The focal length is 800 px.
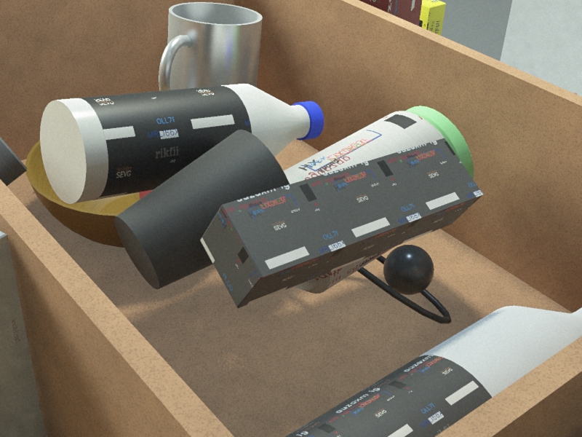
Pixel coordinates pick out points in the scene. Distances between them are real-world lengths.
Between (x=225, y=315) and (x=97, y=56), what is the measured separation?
327mm

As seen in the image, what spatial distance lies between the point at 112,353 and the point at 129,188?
18.7cm

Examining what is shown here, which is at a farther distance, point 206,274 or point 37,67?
point 37,67

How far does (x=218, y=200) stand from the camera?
1.588ft

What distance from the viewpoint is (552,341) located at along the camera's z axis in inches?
19.08

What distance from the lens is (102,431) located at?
1.341 feet

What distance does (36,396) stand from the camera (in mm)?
499

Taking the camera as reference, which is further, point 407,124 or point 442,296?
point 442,296

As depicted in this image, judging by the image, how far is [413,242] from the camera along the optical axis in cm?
71.1

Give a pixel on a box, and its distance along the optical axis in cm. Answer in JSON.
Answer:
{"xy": [335, 219], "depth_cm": 45.5}

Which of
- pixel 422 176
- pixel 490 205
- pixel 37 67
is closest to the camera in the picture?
pixel 422 176

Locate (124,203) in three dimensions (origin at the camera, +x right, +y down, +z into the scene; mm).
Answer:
(-154, -14, 734)

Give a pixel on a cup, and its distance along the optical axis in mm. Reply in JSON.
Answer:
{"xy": [191, 207], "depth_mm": 480}

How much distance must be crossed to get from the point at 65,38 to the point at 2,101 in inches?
3.31

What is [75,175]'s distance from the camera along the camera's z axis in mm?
500

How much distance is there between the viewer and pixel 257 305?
24.82 inches

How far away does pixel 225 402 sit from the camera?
1.790ft

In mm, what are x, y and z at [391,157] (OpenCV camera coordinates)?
(63, -38, 500)

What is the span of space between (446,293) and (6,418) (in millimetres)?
350
